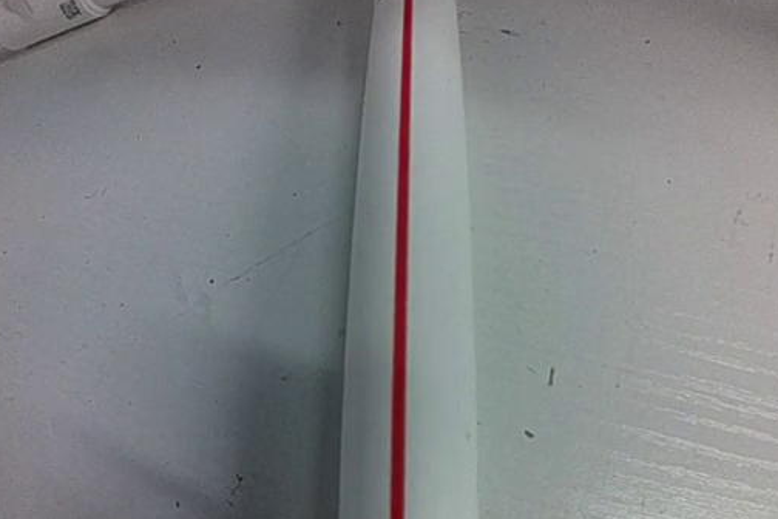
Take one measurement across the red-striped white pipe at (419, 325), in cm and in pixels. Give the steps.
Physical size: about 2.6 cm
Endpoints: (348, 325), (473, 325)
Size in pixels = 473 - 348 = 125 px
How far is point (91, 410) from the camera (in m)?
0.119
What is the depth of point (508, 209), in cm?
12.5
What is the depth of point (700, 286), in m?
0.111
